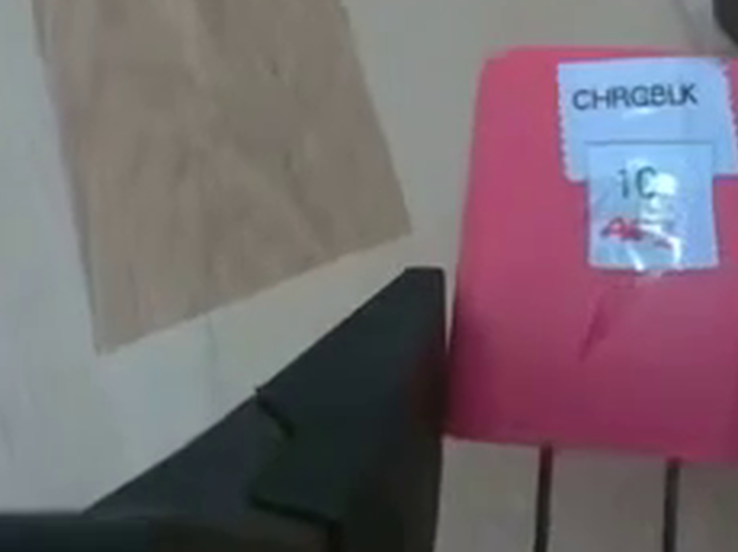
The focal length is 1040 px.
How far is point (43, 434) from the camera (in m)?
0.14
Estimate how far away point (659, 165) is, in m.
0.10
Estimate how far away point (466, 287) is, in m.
0.10
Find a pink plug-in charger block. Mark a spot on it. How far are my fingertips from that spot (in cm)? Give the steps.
Where the fingertips would meet: pixel (613, 305), depth: about 10.9 cm
Pink plug-in charger block: pixel (624, 303), depth: about 9.4 cm
Ahead = object depth - fingertip depth = 9.4 - 10.9 = -1.5 cm
Right of the fingertips: about 0.0 cm
Down from the fingertips: about -0.3 cm
Distance = sqrt(ahead^2 + right^2 + down^2) = sqrt((-1.5)^2 + 0.0^2 + (-0.3)^2) = 1.5 cm
